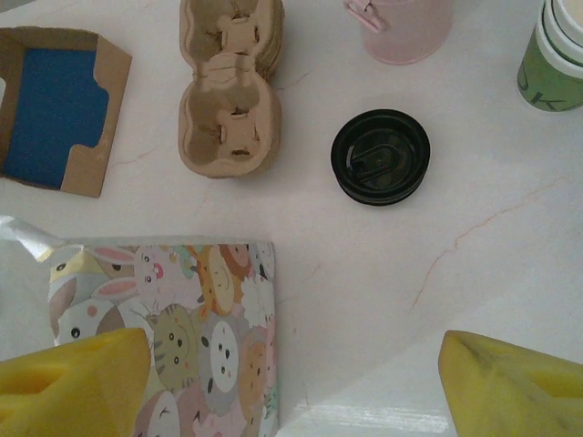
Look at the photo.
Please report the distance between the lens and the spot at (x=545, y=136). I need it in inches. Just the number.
13.0
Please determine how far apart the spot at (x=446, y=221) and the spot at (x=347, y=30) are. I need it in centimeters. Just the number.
23.8
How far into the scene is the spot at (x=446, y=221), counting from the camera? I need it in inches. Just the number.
13.8
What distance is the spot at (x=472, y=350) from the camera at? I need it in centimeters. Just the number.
7.9
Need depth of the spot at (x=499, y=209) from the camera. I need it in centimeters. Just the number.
33.7
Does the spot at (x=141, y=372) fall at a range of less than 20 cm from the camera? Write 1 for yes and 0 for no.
1
